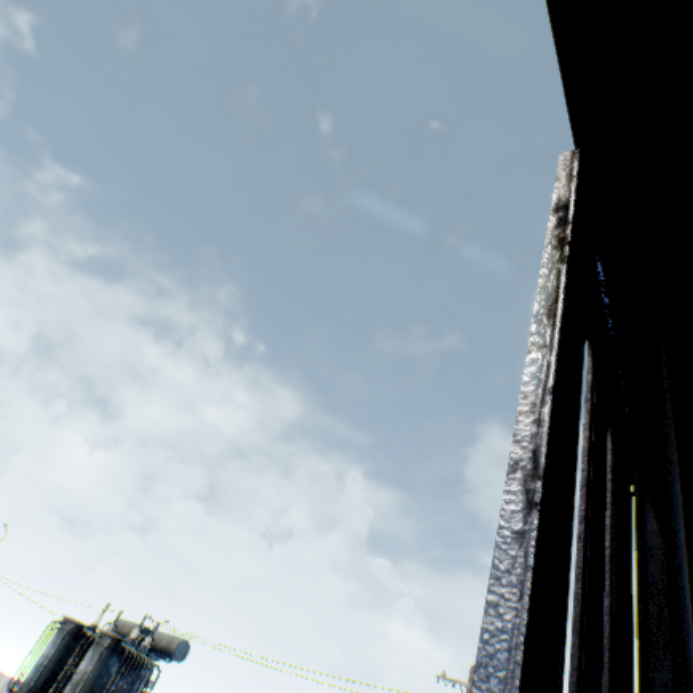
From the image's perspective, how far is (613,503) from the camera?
19.9ft

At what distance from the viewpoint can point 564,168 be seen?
5.50m

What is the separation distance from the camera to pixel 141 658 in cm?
1942

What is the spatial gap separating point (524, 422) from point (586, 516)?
1.91 m

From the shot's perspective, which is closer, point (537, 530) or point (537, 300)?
point (537, 530)

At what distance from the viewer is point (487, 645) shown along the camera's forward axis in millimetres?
2499

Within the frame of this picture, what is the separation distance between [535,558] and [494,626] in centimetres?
43

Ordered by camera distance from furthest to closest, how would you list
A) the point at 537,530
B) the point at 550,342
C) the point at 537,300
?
1. the point at 537,300
2. the point at 550,342
3. the point at 537,530

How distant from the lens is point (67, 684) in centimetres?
1954

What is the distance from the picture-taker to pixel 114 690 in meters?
18.5

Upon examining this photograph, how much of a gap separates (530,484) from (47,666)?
22823 mm

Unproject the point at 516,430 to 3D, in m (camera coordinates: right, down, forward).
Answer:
(1.13, 0.56, 3.32)

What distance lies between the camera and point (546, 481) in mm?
3343

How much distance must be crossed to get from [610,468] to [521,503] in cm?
423

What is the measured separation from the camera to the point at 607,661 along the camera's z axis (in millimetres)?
5018

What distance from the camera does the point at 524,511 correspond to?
2.90 meters

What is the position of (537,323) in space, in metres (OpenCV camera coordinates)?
(1.51, -0.17, 3.96)

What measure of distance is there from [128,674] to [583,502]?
20.3 m

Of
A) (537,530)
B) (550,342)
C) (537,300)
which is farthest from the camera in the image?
(537,300)

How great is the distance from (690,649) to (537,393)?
4.48m

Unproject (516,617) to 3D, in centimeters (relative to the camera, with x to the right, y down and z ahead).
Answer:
(85, 135, 253)
